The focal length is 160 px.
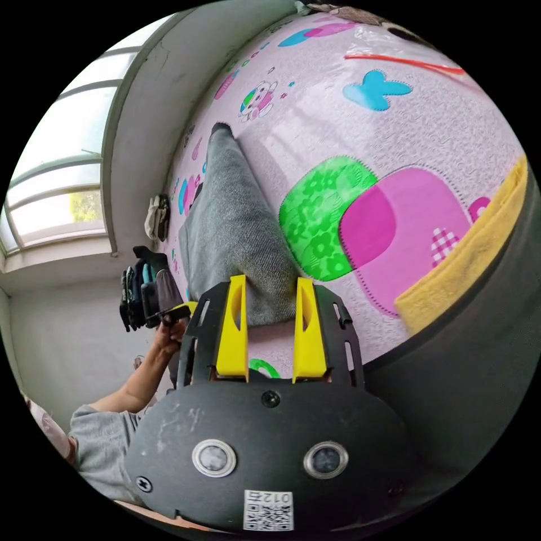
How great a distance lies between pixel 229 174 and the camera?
0.666 feet

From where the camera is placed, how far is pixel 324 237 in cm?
17.6

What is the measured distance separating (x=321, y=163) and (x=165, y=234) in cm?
96.2

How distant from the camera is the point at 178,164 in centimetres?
63.9

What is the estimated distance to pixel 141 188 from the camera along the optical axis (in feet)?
2.596

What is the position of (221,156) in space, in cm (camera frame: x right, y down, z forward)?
(-8.2, -20.0, 21.6)

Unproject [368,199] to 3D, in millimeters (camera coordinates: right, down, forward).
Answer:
(102, -79, 133)

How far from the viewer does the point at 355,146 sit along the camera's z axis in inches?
5.03

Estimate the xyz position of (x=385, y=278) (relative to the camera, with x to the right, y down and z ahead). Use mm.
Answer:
(115, 2, 133)

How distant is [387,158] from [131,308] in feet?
3.781

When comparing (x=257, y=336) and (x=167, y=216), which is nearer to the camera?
(x=257, y=336)

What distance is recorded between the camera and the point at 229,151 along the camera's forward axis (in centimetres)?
21.7

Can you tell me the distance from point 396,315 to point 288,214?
18.0 centimetres

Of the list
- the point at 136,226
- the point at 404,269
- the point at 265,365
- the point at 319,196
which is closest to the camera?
the point at 404,269

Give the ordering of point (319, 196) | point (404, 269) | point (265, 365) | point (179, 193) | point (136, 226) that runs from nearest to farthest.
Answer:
point (404, 269), point (319, 196), point (265, 365), point (179, 193), point (136, 226)

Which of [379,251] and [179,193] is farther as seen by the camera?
[179,193]

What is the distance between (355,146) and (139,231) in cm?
163.5

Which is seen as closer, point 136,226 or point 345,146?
point 345,146

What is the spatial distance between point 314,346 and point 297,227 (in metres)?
0.165

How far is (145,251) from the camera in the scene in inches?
31.79

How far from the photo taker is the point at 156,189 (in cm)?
87.8

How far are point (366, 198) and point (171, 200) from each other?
3.064ft

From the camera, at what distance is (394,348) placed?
10.2 cm
